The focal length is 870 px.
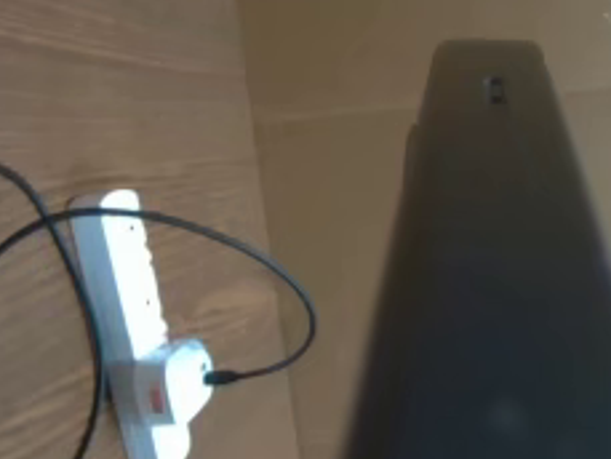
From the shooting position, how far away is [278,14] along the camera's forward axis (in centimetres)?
98.9

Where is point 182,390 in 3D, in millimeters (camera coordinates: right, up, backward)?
(-82, -111, -600)

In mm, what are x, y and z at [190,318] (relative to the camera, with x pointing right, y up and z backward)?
(-97, -79, -770)

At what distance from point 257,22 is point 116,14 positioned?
1.040 feet

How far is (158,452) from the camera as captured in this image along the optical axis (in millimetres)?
620

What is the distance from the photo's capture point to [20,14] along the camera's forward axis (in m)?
0.57

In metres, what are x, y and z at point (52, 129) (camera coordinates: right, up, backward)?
(-0.159, 0.062, -0.590)

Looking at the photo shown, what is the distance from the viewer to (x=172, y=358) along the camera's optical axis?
0.60m

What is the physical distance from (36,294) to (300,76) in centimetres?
51.9

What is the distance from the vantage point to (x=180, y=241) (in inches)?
30.12

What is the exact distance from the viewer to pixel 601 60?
2.960 feet

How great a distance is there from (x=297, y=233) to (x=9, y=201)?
1.666ft

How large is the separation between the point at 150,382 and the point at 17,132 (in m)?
0.18

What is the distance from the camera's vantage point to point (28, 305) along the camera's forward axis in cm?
53.5

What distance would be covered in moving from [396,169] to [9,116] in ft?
1.67

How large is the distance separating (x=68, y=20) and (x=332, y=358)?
52.3 cm

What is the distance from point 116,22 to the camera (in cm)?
69.7

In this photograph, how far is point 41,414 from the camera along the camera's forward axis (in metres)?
0.53
